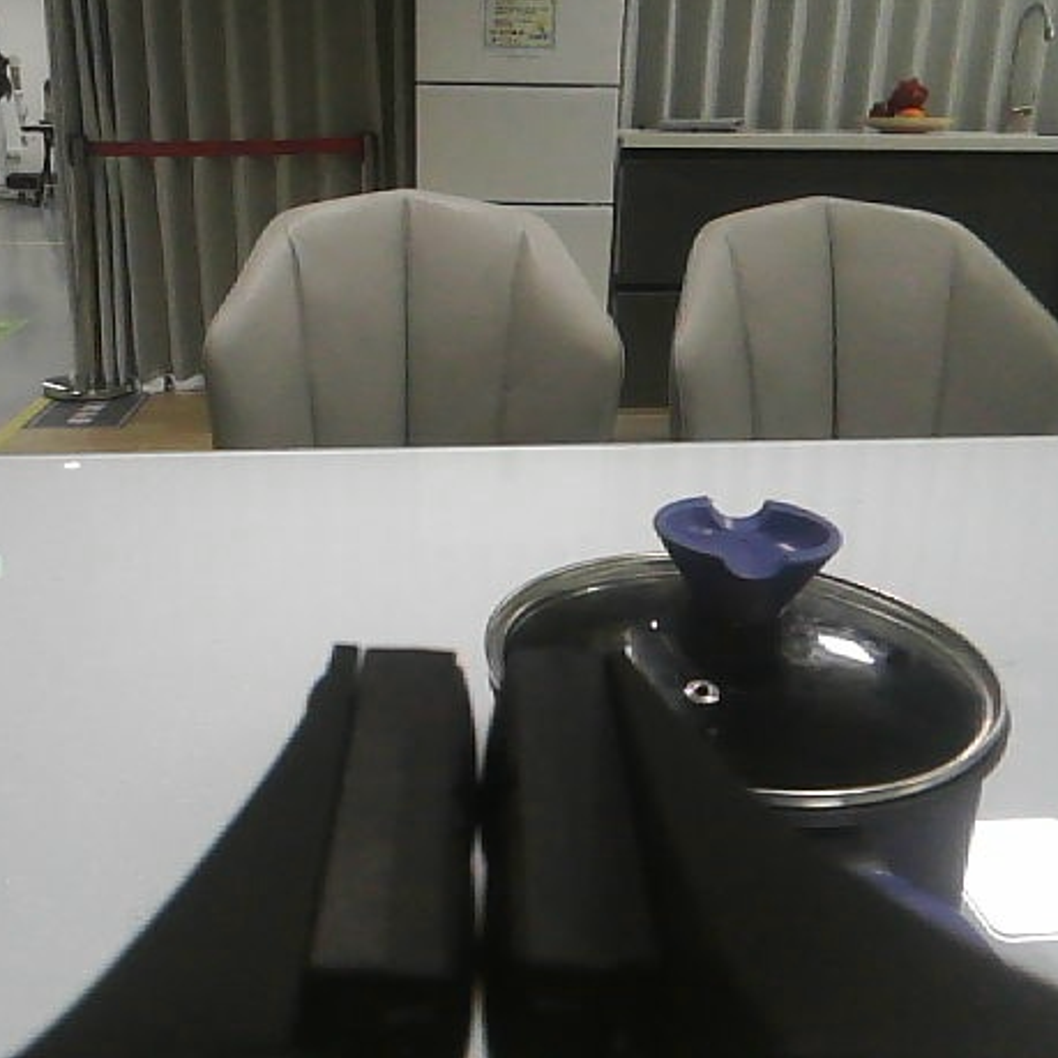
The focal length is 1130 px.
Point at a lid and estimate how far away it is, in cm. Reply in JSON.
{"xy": [849, 651], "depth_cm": 38.6}
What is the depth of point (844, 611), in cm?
41.9
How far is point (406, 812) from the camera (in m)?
0.09
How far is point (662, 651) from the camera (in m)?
0.37
